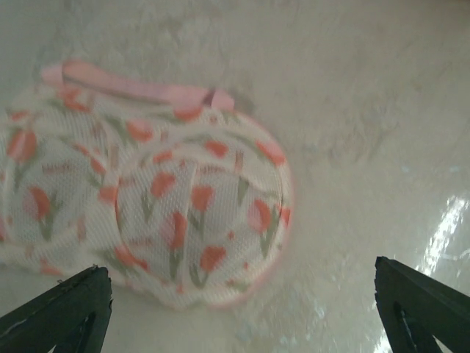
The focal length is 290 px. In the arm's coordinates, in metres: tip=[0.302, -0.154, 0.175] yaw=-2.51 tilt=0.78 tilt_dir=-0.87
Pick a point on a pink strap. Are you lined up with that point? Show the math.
Pink strap: pixel (82, 73)
Spot straight below the gripper: (253, 277)
Error right in the image ~ -0.186 m
Error up in the image ~ 0.219 m
Image right, in the arm's axes = (cos(yaw), sin(yaw)) = (cos(-2.51), sin(-2.51)) = (-0.807, -0.590)
Image up, in the arm's axes = (-sin(yaw), cos(yaw)) = (0.590, -0.807)
Move = error right * image right + error up * image up = -0.186 * (-0.807, -0.590) + 0.219 * (0.590, -0.807) = (0.279, -0.067) m
Target = tip + move = (0.302, -0.154) + (0.279, -0.067) = (0.581, -0.221) m
Length of the move = sqrt(0.279**2 + (-0.067)**2) = 0.287 m
Lined up (within 0.02 m)? 0.287 >= 0.02, so no
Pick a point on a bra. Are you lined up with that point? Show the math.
Bra: pixel (149, 182)
Spot straight below the gripper: (253, 277)
Error right in the image ~ -0.081 m
Error up in the image ~ 0.074 m
Image right, in the arm's axes = (cos(yaw), sin(yaw)) = (cos(-2.51), sin(-2.51)) = (-0.807, -0.590)
Image up, in the arm's axes = (-sin(yaw), cos(yaw)) = (0.590, -0.807)
Move = error right * image right + error up * image up = -0.081 * (-0.807, -0.590) + 0.074 * (0.590, -0.807) = (0.109, -0.012) m
Target = tip + move = (0.302, -0.154) + (0.109, -0.012) = (0.411, -0.166) m
Length of the move = sqrt(0.109**2 + (-0.012)**2) = 0.110 m
Lined up (within 0.02 m)? 0.110 >= 0.02, so no
